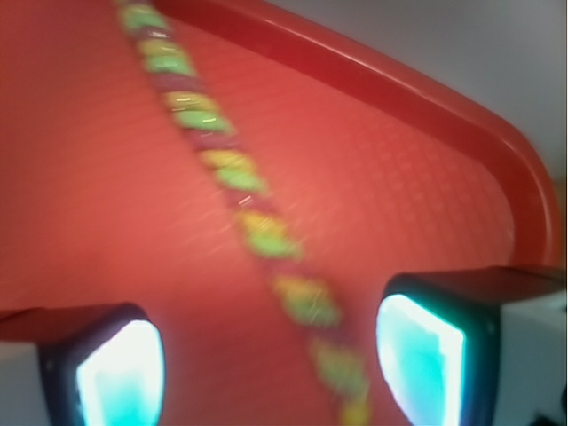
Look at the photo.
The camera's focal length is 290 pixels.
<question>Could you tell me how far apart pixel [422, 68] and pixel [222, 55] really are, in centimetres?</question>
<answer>approx 10.2 centimetres</answer>
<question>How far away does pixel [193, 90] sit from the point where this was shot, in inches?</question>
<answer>The camera is 4.9 inches from pixel [193, 90].</answer>
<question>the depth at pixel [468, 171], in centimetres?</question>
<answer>14.5 centimetres, roughly.</answer>
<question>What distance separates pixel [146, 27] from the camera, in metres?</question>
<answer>Close to 0.131 metres.</answer>
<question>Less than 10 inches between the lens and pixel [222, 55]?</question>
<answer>Yes.</answer>
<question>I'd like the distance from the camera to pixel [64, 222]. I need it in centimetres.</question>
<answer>12.9 centimetres.</answer>
